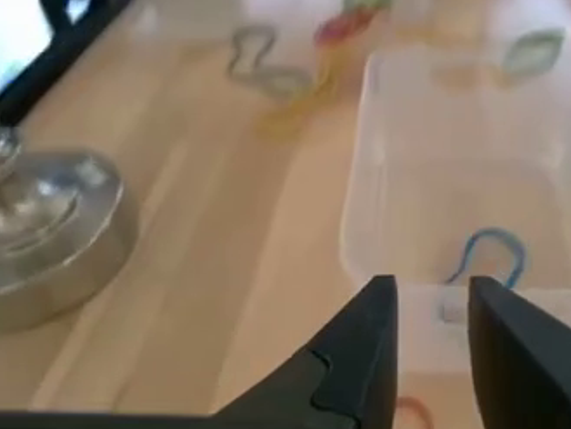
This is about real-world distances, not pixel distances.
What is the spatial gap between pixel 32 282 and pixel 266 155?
18.0 centimetres

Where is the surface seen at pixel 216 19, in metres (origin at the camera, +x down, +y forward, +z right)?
(-0.191, 0.562, -0.066)

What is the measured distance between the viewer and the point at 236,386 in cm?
29.9

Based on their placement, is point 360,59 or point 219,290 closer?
point 219,290

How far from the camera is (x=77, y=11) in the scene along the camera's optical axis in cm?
62.5

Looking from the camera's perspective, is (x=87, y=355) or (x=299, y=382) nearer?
(x=299, y=382)

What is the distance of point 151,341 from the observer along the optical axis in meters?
0.328

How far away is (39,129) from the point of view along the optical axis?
495 mm

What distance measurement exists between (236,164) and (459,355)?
221mm

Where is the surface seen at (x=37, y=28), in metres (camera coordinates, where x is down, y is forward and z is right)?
(-0.194, 0.622, -0.255)

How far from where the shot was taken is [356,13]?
585 millimetres

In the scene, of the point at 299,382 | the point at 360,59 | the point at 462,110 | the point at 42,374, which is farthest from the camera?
the point at 360,59

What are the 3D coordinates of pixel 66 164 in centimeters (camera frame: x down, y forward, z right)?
(-3.4, 39.5, -14.3)

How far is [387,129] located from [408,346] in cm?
19.8

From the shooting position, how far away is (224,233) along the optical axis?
38.0 centimetres

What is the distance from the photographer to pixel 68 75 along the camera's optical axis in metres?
0.556

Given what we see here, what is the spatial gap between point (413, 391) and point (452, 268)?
85 mm

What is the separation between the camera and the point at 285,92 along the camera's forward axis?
0.492 m

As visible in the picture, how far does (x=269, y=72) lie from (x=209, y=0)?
0.098m

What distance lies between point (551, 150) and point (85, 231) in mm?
321

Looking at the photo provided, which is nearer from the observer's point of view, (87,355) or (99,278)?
(87,355)

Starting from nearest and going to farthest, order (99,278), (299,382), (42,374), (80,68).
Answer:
(299,382)
(42,374)
(99,278)
(80,68)

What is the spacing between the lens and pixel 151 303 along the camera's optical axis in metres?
0.348
